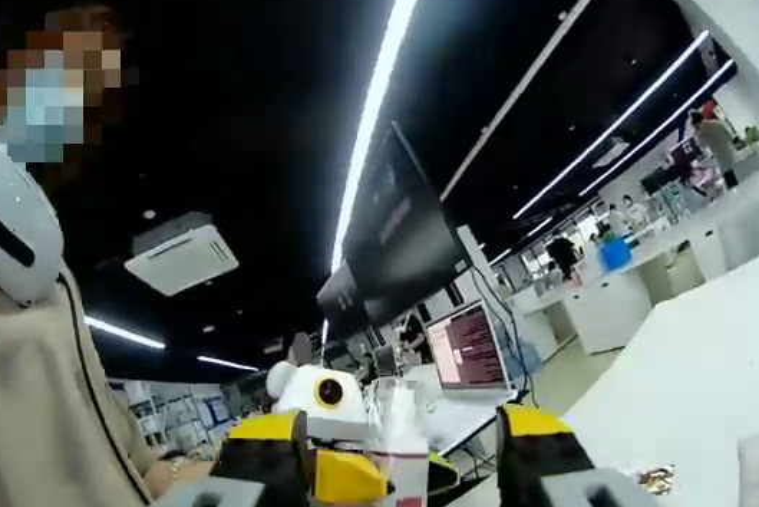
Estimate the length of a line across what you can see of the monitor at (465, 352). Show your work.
Real span ~ 21.1 cm
Opposite edges: (453, 312), (476, 388)
Apparent span = sqrt((476 - 453)**2 + (388 - 312)**2) = 79 px
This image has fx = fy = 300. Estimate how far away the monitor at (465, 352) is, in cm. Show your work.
Depth = focal length * real span / apparent span = 300 * 21.1 / 79 = 80.1 cm
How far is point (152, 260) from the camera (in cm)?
198.7
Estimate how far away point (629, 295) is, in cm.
209.0
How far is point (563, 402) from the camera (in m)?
2.065
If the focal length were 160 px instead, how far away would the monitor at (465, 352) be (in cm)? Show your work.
Depth = focal length * real span / apparent span = 160 * 21.1 / 79 = 42.7 cm
